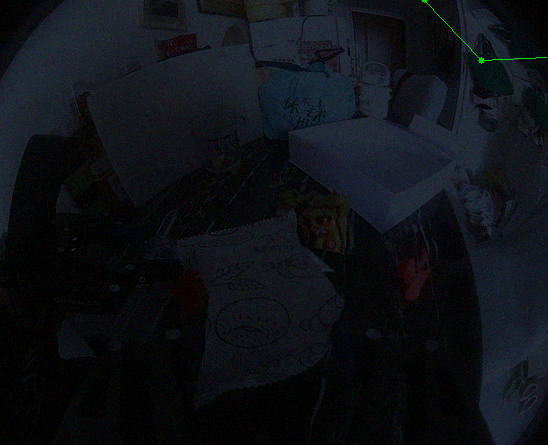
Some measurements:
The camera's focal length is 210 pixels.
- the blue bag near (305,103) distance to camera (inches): 13.1
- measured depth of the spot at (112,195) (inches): 12.6
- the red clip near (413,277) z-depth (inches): 6.6
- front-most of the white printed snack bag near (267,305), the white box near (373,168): white printed snack bag
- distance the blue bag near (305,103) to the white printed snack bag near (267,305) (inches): 14.8
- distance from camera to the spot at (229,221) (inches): 11.3
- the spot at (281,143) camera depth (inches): 17.5
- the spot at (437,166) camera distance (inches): 11.4
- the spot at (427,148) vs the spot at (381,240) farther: spot at (427,148)
